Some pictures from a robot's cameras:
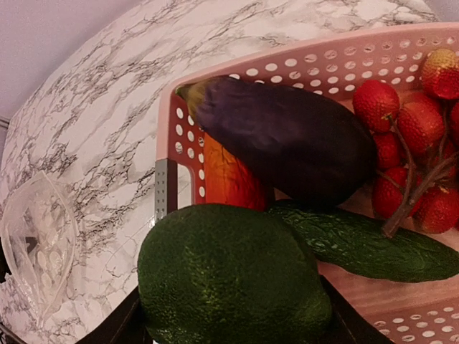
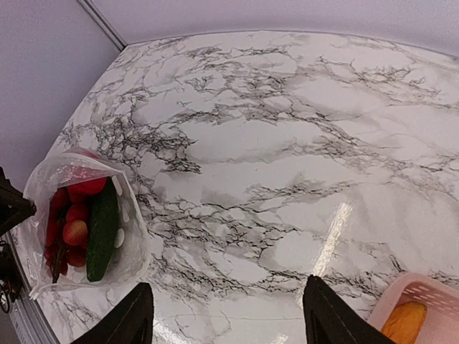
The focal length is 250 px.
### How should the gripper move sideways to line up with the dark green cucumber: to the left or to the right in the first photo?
right

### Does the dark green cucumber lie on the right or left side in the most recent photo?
left

